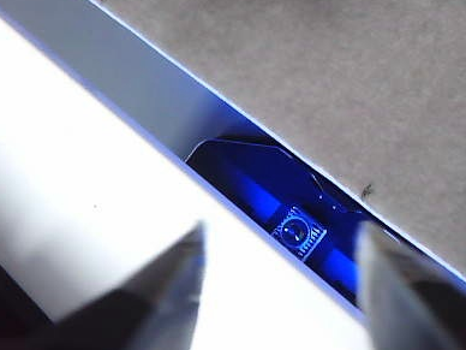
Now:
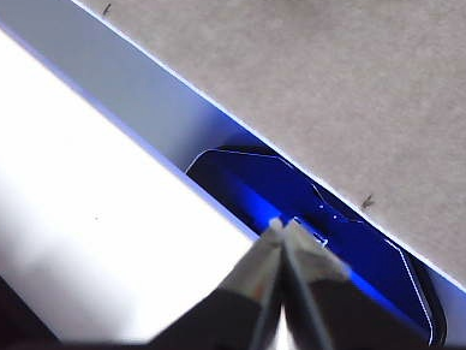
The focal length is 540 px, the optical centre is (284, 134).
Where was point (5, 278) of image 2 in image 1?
[4, 266]
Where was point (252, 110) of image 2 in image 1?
[251, 97]
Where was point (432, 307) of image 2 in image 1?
hidden
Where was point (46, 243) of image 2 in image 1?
[44, 231]
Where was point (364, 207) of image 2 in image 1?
[363, 196]
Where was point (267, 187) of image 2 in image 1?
[266, 176]
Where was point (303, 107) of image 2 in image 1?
[302, 95]
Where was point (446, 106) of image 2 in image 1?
[446, 94]
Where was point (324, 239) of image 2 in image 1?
[323, 230]
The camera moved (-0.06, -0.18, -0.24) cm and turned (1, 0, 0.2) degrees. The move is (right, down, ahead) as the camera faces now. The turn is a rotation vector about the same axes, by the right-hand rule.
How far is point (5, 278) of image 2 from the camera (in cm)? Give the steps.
Match in image 1: (4, 266)
Lens distortion: small
With the camera's turn undone = (4, 266) rotated by (-1, 0, -0.2) degrees = (3, 277)
Disparity in x = 3 - 5 = -2 px, too small to triangulate
Estimated depth: about 39.7 cm
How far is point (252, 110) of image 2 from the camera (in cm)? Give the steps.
Match in image 1: (251, 97)
Lens distortion: small
With the camera's turn undone = (251, 97) rotated by (-1, 0, -0.2) degrees = (251, 107)
Disparity in y = 107 - 110 = -3 px, too small to triangulate
Estimated depth: about 33.2 cm
